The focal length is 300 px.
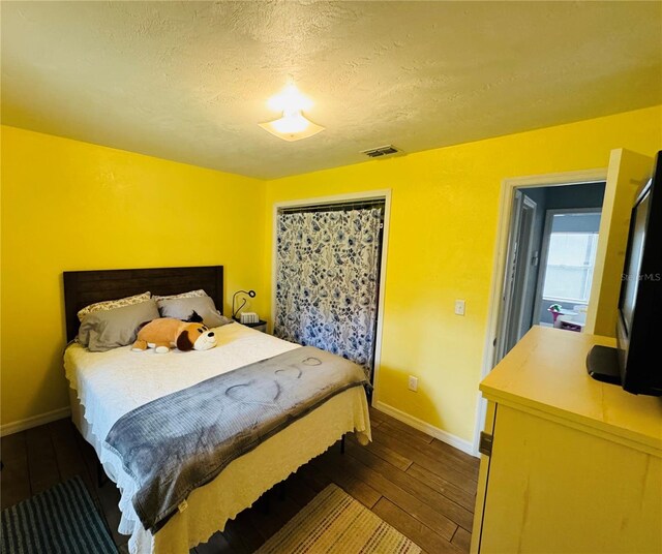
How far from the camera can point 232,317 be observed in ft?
11.6

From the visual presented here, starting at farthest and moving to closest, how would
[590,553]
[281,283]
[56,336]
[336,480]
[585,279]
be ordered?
[585,279]
[281,283]
[56,336]
[336,480]
[590,553]

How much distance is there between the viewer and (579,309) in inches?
159

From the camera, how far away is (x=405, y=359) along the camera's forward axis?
8.49ft

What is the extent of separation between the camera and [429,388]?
2.46 meters

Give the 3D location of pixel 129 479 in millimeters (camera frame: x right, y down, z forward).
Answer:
(-830, 834, 1218)

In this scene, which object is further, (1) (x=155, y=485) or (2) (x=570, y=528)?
(1) (x=155, y=485)

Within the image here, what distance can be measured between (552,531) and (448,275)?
70.8 inches

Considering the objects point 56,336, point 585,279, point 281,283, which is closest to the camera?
point 56,336

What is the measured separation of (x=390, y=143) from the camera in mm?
2213

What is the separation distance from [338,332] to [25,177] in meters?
2.79

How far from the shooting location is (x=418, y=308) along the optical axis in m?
2.49

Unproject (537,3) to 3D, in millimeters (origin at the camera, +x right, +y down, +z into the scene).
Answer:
(652, -864, 933)

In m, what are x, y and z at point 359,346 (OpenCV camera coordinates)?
(0.28, 0.68, 2.88)

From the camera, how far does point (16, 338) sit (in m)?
2.23

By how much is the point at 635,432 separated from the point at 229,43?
167 centimetres

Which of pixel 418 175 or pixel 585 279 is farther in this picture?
pixel 585 279

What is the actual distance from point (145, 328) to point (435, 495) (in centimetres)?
238

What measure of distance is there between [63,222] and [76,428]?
1.63 meters

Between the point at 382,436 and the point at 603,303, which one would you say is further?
the point at 382,436

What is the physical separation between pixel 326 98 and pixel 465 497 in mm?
2511

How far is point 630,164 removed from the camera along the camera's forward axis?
125 centimetres

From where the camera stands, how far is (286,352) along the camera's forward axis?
225cm
